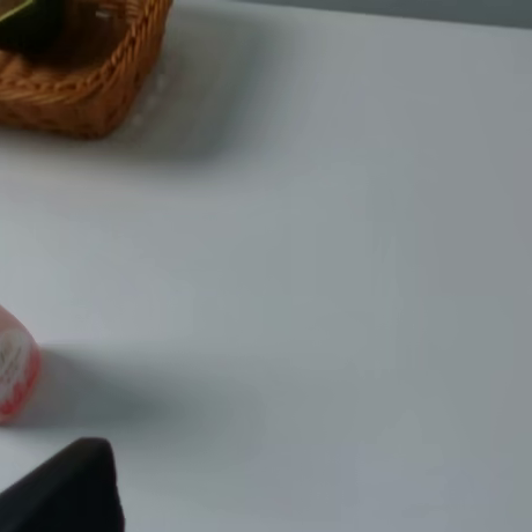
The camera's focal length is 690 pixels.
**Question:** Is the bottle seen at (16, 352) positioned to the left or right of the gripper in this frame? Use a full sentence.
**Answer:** The side of the gripper that the bottle seen at (16, 352) is on is the left.

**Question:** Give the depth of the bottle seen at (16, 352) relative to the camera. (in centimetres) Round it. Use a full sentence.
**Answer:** The bottle seen at (16, 352) has a depth from the camera of 37 centimeters.

